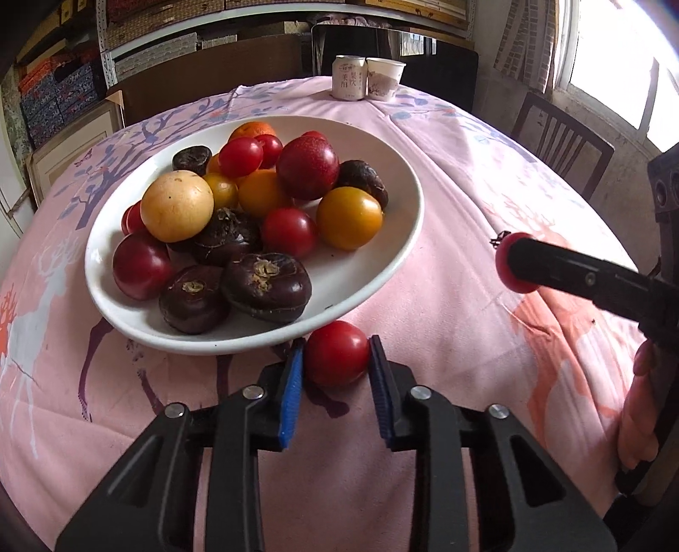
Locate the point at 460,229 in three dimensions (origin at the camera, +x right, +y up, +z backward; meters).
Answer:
(0.100, 0.040, -0.190)

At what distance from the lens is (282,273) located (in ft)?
0.38

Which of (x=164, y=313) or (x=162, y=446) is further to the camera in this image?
(x=164, y=313)

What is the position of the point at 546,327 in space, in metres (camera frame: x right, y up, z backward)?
(0.147, -0.033, -0.136)

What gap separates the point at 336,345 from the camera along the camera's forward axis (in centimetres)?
10.6

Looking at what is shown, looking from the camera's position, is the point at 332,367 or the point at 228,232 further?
the point at 228,232

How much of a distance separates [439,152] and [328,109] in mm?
203

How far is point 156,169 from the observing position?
0.19m

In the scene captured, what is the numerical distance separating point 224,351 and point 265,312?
0.077ft

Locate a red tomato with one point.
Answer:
(337,352)

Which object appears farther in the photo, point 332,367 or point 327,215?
point 327,215

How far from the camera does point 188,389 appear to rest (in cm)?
11.3

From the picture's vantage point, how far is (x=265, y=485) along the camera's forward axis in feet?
0.29

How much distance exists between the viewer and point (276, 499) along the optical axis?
8.3cm

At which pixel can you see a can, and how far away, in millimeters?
[348, 78], 367 millimeters

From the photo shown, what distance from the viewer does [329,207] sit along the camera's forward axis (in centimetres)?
14.4

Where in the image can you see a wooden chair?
[559,144]

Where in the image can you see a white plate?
(394,259)

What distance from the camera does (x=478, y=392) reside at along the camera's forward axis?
0.376 ft

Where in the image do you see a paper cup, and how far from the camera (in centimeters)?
[384,78], 36.9 centimeters

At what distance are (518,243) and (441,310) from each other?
6.7 cm

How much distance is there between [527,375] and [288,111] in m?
0.45
